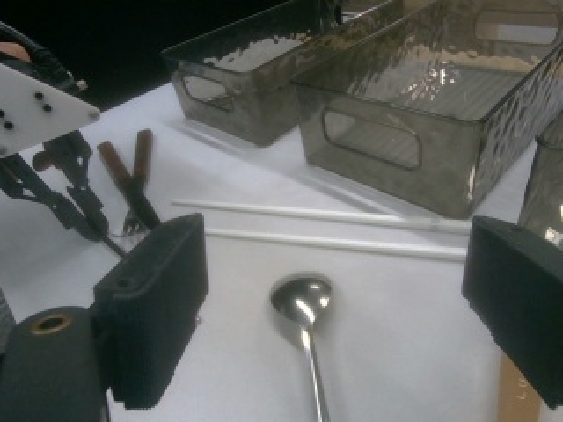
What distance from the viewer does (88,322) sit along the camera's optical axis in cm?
6.3

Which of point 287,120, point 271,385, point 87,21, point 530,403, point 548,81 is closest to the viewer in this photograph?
point 530,403

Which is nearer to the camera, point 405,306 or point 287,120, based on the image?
point 405,306

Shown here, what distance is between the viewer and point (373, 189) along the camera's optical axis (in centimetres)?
29.9

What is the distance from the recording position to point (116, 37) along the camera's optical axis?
0.848 meters

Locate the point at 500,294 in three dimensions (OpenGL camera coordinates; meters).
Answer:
(0.051, -0.019, -0.086)

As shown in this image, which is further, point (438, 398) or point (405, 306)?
point (405, 306)

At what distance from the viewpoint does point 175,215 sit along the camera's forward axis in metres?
0.322

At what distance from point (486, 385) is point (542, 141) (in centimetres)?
12.1

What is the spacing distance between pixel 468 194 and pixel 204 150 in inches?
10.19

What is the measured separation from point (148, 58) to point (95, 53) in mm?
109

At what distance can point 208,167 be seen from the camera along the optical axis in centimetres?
37.1

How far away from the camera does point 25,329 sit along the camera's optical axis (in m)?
0.061

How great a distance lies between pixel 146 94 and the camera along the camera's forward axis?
0.549 m

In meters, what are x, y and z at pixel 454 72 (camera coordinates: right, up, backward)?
(0.199, 0.159, -0.428)

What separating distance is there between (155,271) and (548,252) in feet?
0.264

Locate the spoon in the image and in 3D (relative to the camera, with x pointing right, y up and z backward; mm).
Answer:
(303, 305), at (13, -55, -224)

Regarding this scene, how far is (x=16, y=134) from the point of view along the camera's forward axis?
0.233 metres
